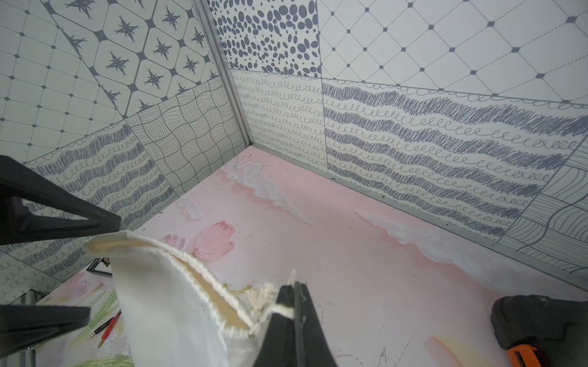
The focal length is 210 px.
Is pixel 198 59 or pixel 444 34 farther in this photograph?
pixel 198 59

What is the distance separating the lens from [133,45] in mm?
526

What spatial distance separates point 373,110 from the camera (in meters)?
0.442

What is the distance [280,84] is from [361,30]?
0.263m

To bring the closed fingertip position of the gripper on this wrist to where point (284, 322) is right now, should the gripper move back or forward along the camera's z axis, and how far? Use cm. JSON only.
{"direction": "back", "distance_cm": 2.4}

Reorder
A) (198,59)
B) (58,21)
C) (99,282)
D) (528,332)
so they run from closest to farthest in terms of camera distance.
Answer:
(528,332) → (58,21) → (99,282) → (198,59)

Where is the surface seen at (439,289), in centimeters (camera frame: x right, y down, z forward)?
(26.9, 18.7, 37.3)

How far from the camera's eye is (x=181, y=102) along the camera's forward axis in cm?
65.6

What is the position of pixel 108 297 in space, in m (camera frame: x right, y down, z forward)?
(-0.425, 0.257, 0.476)

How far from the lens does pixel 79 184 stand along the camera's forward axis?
1.746 feet

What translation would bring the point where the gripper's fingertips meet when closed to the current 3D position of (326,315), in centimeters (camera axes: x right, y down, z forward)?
(6.4, 18.3, 28.0)

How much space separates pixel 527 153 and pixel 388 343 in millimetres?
353

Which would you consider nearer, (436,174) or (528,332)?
(528,332)

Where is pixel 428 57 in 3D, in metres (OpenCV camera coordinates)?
(0.222, -0.183, 0.331)

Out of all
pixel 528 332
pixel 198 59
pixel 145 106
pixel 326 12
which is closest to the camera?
pixel 528 332

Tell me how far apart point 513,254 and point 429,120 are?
0.304m

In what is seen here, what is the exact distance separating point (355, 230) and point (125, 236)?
436 mm

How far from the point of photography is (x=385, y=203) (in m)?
0.526

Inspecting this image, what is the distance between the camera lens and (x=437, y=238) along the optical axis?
43.8cm

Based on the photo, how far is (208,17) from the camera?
2.030 ft

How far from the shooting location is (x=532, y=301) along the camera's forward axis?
0.906 ft

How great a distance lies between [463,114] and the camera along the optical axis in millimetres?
342

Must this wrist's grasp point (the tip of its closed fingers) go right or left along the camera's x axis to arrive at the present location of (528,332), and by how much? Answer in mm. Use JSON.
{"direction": "right", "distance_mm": 301}

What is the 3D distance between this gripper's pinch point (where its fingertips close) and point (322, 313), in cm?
34.1

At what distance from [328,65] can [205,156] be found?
540mm

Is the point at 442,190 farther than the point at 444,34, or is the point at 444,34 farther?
the point at 442,190

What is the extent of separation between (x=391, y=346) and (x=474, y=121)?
0.367m
